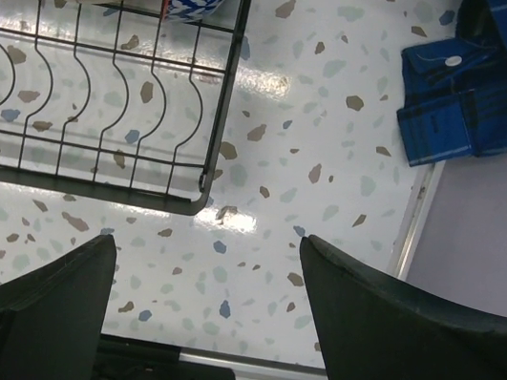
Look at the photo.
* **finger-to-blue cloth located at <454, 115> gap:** 31.9 cm
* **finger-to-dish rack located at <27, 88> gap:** 30.2 cm
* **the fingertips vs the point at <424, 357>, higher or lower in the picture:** higher
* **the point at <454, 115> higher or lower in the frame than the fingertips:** higher
